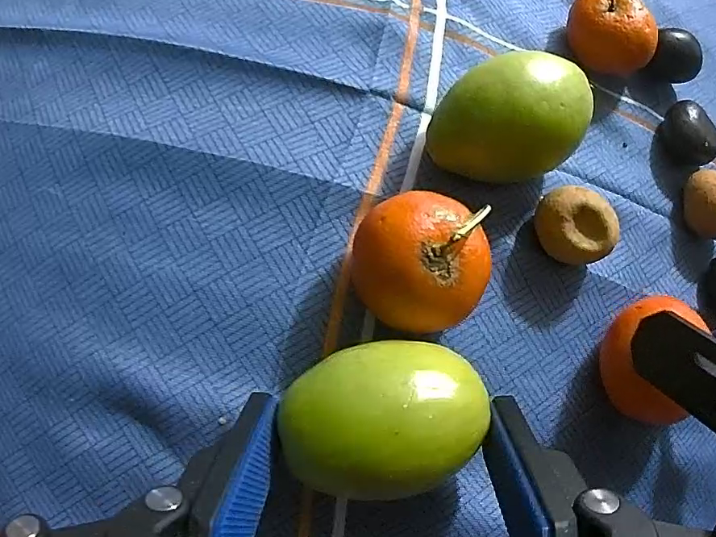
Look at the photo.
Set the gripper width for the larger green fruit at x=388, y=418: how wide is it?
4.9 cm
